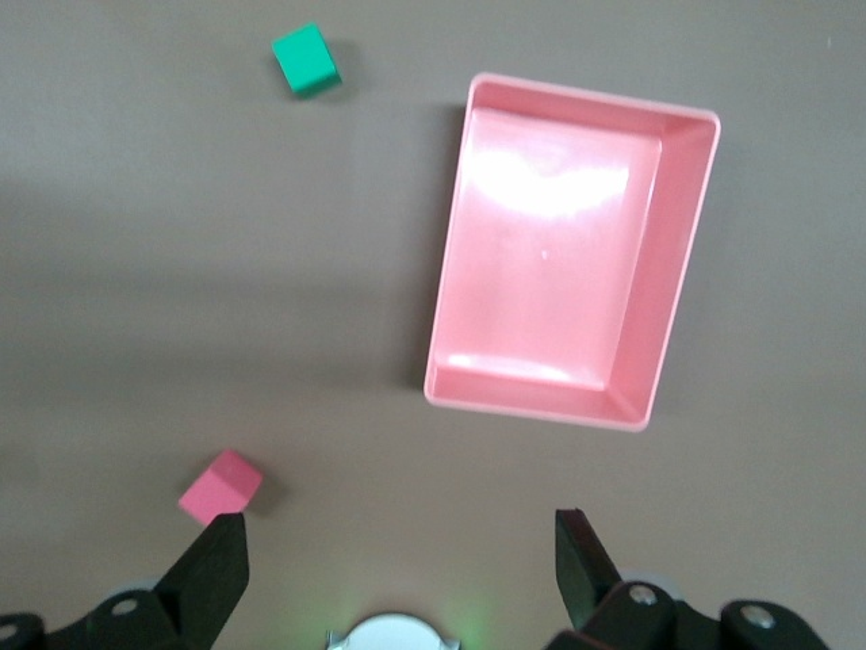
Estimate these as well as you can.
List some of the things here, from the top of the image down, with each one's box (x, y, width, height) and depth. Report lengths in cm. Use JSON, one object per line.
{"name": "green cube", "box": [272, 23, 69, 75], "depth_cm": 51.6}
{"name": "pink plastic tray", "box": [425, 74, 295, 357], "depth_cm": 60.0}
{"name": "pink cube", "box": [179, 450, 84, 75], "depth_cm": 61.8}

